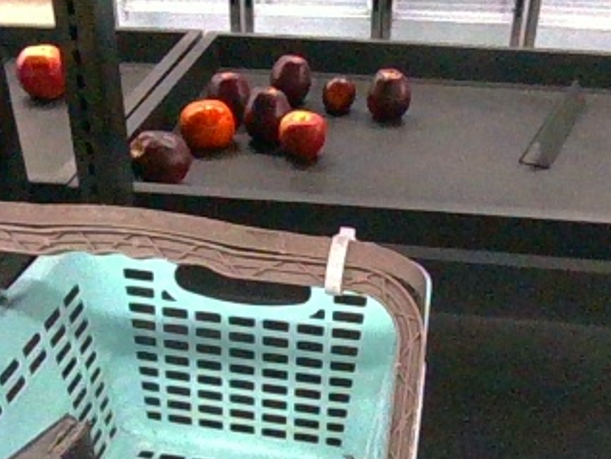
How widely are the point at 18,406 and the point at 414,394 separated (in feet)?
0.986

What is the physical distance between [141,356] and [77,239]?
0.280 m

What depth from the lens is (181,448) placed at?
25.21 inches

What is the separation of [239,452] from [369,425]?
0.375 feet

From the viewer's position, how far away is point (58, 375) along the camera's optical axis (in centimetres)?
55.8

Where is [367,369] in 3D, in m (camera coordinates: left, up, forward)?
(-0.048, -0.109, 0.586)

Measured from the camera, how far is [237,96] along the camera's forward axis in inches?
52.24

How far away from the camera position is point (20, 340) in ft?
1.692

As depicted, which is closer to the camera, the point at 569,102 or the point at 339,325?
the point at 339,325

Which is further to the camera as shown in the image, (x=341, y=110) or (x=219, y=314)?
(x=341, y=110)

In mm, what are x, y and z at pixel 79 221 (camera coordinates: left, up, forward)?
(107, 3, 369)

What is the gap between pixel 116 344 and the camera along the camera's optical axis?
0.625 metres

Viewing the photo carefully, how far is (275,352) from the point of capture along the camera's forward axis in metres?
0.599

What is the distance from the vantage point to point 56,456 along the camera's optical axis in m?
0.087

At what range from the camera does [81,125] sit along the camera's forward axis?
0.834 metres

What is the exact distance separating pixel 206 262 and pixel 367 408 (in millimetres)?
298

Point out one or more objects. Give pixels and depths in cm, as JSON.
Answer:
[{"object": "basket", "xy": [239, 375], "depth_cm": 61.5}]

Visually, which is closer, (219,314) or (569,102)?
(219,314)
